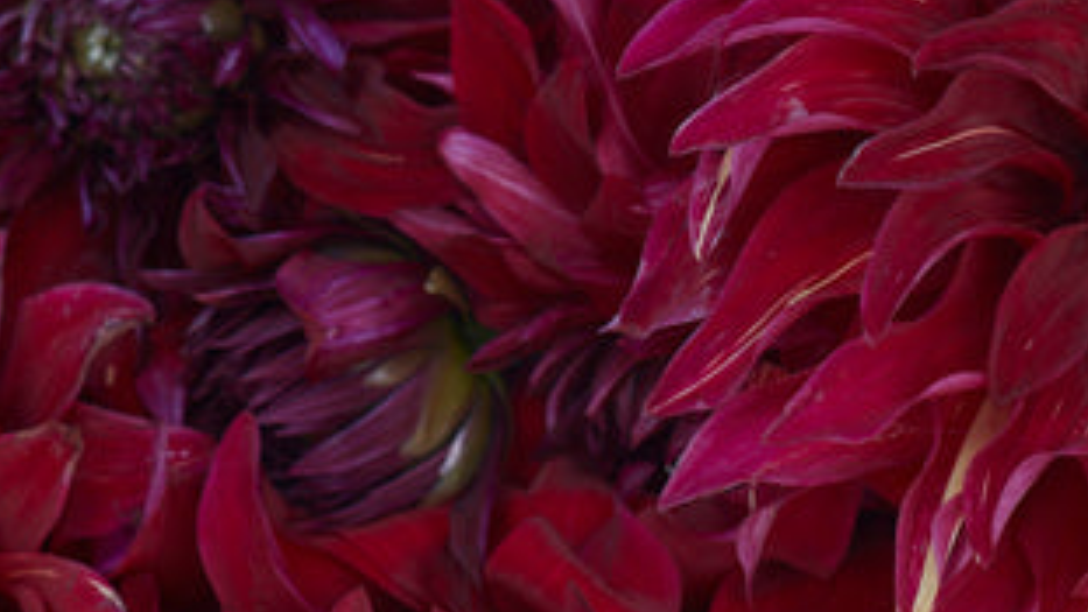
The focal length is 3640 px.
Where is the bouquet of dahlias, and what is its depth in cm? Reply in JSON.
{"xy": [725, 354], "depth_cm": 58.0}
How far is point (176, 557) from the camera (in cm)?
62.7
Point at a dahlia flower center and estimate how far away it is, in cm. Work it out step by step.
Position in the image: (348, 382)
Opposite edges: (211, 299), (484, 466)
Size in the image = √((484 − 211)² + (466 − 299)²) = 320 px
Actual size ≈ 5.6 cm
Distance = focal length × actual size ÷ size in the image = 3640 × 5.6 ÷ 320 = 63.7 cm
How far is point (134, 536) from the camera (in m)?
0.623
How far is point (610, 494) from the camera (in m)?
0.619
